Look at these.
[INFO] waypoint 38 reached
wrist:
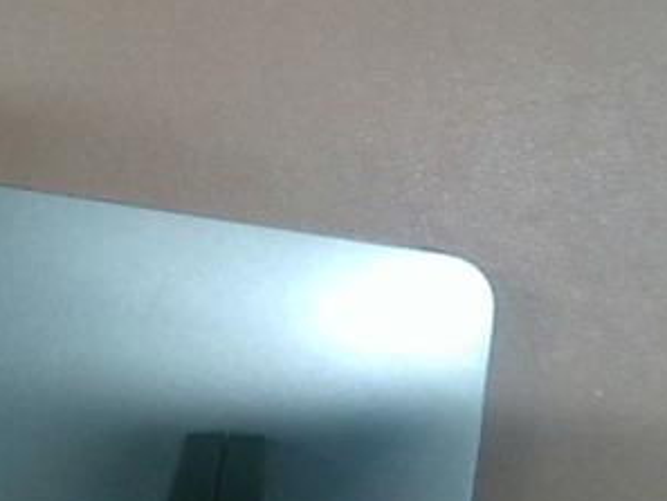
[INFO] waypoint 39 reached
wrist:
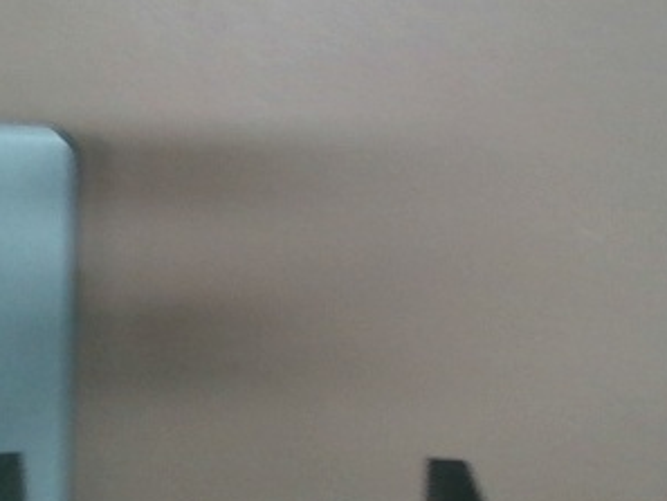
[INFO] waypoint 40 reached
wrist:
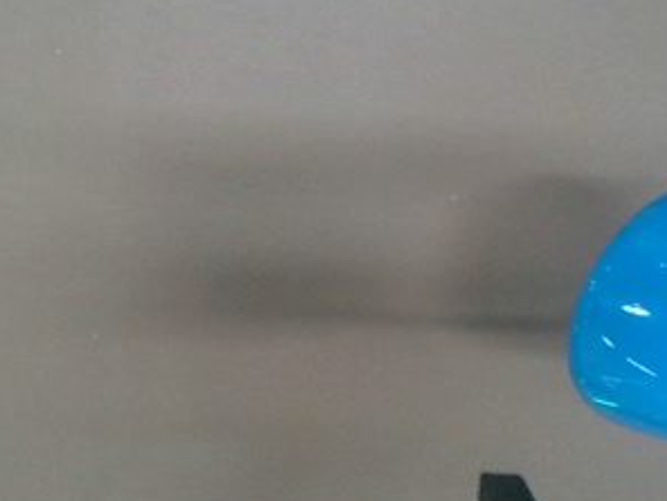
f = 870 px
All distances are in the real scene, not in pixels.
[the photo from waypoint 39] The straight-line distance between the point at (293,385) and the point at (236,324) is 3.8 centimeters.
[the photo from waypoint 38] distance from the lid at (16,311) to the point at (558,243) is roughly 11.0 centimeters
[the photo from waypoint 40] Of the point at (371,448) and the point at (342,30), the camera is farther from the point at (371,448).
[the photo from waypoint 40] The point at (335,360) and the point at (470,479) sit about 13.0 centimeters from each other.
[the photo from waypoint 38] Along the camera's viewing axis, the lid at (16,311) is 17.6 centimeters out.
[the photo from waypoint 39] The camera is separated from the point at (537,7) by 36.8 centimeters.
